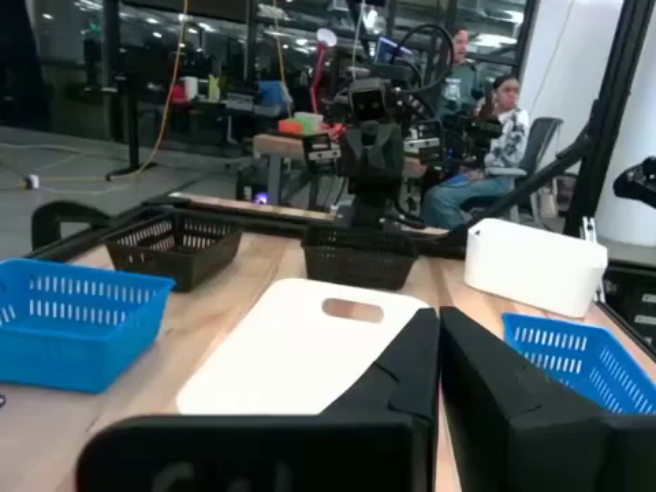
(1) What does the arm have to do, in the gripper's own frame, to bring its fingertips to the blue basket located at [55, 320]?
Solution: 12.9 inches left, 5.7 inches down, 10.4 inches forward
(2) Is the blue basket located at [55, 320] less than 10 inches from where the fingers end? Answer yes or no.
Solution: no
